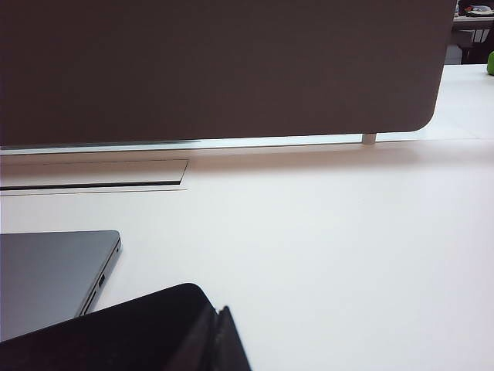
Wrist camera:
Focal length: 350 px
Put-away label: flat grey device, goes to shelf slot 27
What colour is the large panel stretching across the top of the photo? Dark brown
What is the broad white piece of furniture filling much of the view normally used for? It is a table, used for holding things and working on.
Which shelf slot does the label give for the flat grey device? Slot 27
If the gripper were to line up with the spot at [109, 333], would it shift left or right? Left
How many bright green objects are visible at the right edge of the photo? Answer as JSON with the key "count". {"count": 1}
